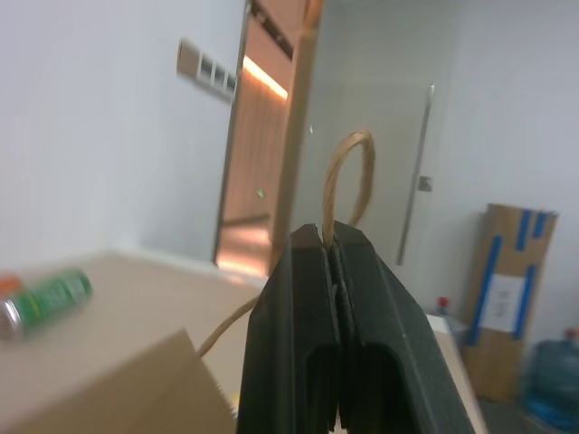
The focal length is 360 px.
**The spot at 316,277: more than 4 centimetres from the lens or not?**
yep

**Give the depth of the spot at 175,259 relative to the camera. Reply in plain English.**
90.3 centimetres from the camera.

**Could you estimate how far the spot at 192,54 is from the camera? Reply in plain English.**
Estimated at 107.4 centimetres.

**Which is the more distant of the spot at 343,320 and the spot at 191,73? Reply in plain English.**
The farther one is the spot at 191,73.

**For this image, determine the depth of the spot at 344,267. Reply in plain English.**
Somewhere near 6.9 centimetres.

**The spot at 310,250 is how far from the camera? Reply in plain English.**
Roughly 7.4 centimetres.

